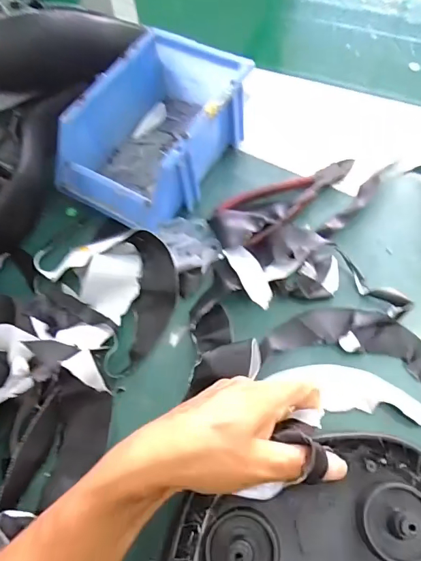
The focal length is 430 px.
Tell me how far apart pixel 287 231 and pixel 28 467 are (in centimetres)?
27.2

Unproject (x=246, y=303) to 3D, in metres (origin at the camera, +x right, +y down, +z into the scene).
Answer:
(0.030, 0.020, 0.363)

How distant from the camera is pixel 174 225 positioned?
0.404m

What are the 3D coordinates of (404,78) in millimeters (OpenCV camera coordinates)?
(226, -236, 507)

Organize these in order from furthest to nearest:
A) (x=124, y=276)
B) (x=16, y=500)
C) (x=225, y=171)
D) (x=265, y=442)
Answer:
(x=225, y=171)
(x=124, y=276)
(x=16, y=500)
(x=265, y=442)

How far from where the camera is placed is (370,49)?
52.5cm

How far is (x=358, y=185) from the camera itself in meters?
0.417

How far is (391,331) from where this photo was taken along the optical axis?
346 mm

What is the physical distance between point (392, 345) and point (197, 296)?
164 millimetres

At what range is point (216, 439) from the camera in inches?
9.48

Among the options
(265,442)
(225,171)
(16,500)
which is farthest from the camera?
(225,171)

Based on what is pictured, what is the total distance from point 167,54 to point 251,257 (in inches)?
9.20

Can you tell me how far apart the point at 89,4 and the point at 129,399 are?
0.435m

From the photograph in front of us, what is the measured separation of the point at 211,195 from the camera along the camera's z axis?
43.2 cm

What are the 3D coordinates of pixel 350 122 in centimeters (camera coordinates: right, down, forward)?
(14.8, -16.6, 45.7)

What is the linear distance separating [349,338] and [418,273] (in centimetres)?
9.0

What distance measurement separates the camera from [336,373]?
337 millimetres

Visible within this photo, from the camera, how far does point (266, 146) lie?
45.7 cm

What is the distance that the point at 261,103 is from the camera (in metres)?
0.488

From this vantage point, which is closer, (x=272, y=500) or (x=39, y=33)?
(x=272, y=500)

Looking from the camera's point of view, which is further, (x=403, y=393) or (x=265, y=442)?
(x=403, y=393)

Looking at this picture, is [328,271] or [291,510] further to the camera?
[328,271]

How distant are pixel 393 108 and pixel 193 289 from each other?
28.5 cm
